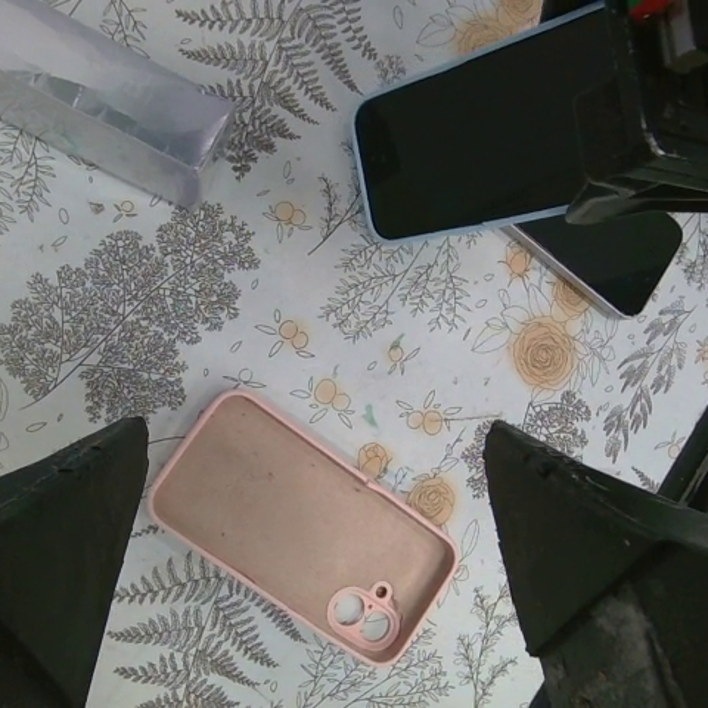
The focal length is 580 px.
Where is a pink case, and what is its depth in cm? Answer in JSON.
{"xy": [252, 493], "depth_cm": 28.2}
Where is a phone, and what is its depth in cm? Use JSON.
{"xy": [469, 146], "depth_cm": 25.5}
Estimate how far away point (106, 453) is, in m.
0.12
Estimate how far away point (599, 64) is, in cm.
21.8
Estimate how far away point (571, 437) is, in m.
0.33
